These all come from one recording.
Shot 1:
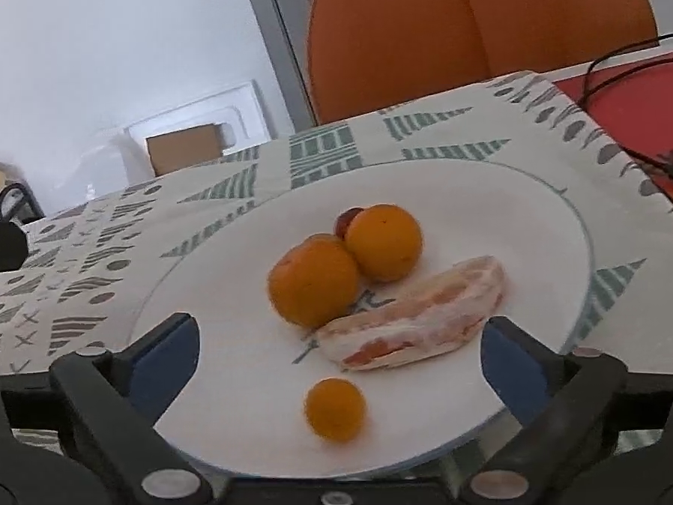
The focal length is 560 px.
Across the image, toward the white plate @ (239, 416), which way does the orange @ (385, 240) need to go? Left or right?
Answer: left
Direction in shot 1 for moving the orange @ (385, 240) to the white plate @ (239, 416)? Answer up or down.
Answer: down
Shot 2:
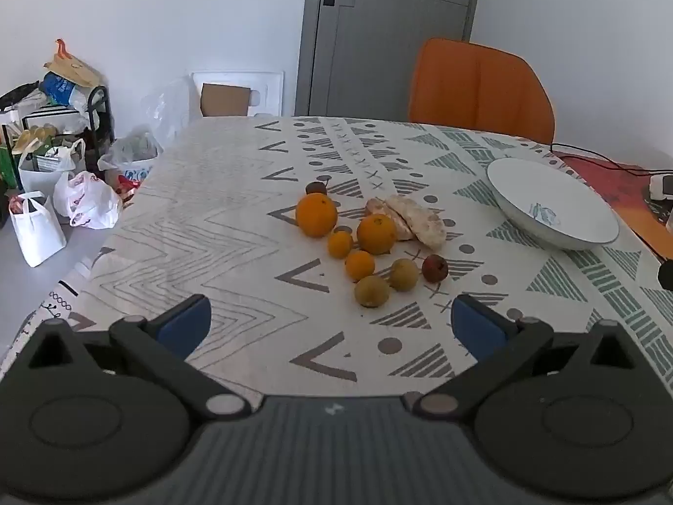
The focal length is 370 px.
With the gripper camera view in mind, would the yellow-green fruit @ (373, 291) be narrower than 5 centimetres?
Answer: yes
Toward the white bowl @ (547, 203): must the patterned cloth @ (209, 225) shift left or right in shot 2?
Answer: right
